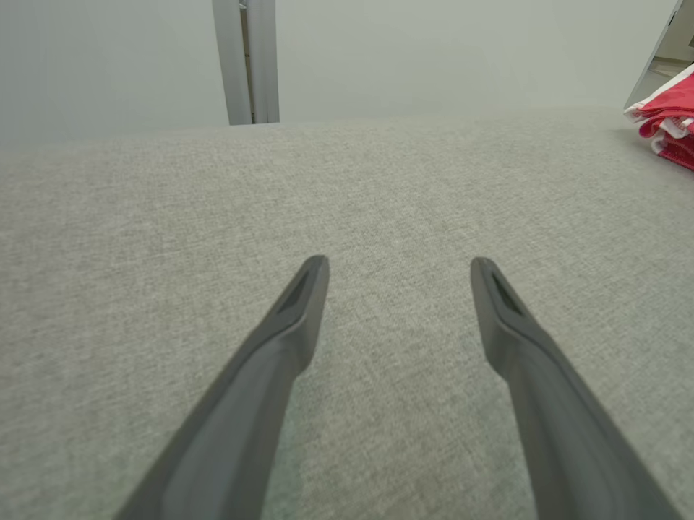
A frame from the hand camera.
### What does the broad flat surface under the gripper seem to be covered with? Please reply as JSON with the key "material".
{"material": "woven fabric"}

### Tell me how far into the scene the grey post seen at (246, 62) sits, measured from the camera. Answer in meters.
0.517

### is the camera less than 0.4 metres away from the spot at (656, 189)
yes

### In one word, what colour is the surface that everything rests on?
Grey

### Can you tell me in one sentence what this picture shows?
Two dark gripper fingers reach over a mostly empty, grey fabric-like surface, with a folded red and white cloth at the right edge and pale panels behind.

